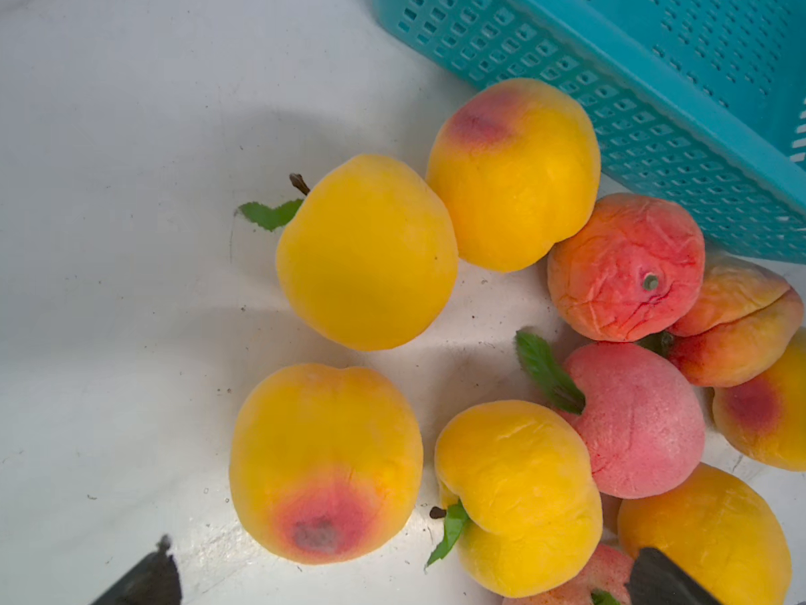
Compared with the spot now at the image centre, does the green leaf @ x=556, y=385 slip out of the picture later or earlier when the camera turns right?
later

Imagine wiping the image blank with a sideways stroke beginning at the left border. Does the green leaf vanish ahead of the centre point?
no

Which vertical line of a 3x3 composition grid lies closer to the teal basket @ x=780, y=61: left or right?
right

